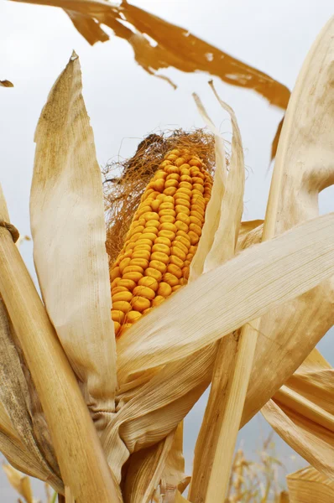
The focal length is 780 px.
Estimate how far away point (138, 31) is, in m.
0.583
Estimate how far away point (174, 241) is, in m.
0.499
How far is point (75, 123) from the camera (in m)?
0.442
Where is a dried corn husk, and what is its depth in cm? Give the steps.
Location: (73, 240)
Opposite edges: (73, 54), (96, 418)
Size in pixels = √((96 - 73)² + (418 - 54)²) = 365 px
Actual size ≈ 20.0 cm
Distance from the camera = focal length × actual size / size in pixels = 780 × 20.0 / 365 = 42.7 cm
